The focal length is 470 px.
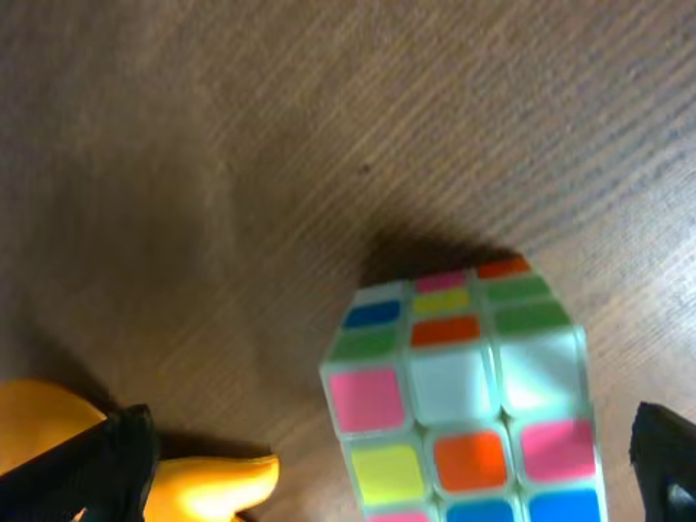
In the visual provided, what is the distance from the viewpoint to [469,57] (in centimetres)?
13.3

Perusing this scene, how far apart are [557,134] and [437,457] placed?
96 mm

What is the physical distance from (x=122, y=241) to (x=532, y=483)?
5.75 inches

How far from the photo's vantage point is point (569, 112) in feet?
0.432

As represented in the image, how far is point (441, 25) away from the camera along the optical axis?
0.132 metres

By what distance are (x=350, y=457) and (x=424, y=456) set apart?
1.7 cm

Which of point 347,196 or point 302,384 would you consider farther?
point 302,384

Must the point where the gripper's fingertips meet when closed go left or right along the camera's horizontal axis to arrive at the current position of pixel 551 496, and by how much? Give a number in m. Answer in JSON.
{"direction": "right", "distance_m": 0.039}

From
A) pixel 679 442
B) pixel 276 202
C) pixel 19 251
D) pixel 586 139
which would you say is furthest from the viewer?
pixel 19 251

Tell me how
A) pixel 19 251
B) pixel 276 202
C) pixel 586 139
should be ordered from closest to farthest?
pixel 586 139 < pixel 276 202 < pixel 19 251

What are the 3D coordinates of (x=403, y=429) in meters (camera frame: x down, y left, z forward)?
(0.037, -0.012, 0.103)

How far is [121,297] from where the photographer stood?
0.567ft

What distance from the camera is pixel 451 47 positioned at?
13.3 cm

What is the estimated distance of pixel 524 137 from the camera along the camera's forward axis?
0.444 ft

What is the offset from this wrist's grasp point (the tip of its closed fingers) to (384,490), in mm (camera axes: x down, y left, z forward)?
(19, -2, 13)

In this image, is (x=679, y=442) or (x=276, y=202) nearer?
(x=679, y=442)

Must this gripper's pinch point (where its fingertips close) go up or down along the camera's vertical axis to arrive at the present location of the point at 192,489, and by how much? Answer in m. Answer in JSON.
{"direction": "down", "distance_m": 0.042}

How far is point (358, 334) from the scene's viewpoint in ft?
0.382

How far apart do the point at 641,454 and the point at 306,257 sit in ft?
0.349

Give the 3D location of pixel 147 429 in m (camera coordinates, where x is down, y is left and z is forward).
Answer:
(0.033, 0.039, 0.095)

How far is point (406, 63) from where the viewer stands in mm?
136

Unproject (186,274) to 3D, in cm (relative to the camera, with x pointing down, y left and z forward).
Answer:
(0.5, 5.5, 16.6)

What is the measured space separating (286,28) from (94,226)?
0.093 meters

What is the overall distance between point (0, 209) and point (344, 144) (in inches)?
4.87

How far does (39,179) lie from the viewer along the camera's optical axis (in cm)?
16.6

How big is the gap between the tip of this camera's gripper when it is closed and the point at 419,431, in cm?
1.2

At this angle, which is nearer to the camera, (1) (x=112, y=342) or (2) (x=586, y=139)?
(2) (x=586, y=139)
